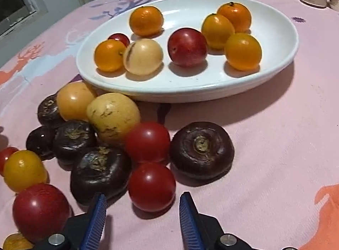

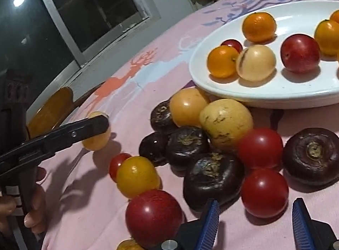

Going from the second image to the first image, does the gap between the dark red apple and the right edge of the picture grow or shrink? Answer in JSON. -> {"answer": "grow"}
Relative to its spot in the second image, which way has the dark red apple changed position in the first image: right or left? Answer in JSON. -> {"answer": "left"}
